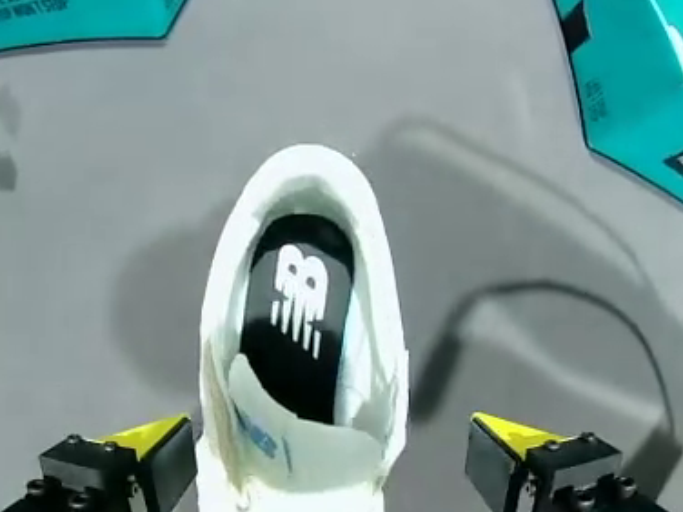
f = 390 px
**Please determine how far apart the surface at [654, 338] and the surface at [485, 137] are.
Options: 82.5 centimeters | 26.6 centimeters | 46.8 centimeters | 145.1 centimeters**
26.6 centimeters

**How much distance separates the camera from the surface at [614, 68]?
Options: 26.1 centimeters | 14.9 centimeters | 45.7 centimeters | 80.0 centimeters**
26.1 centimeters

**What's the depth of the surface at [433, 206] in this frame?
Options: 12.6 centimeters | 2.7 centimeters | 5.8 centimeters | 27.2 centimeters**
27.2 centimeters

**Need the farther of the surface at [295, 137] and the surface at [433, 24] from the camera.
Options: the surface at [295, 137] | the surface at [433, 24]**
the surface at [433, 24]

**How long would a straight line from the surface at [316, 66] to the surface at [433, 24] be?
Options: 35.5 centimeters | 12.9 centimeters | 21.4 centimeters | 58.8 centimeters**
12.9 centimeters

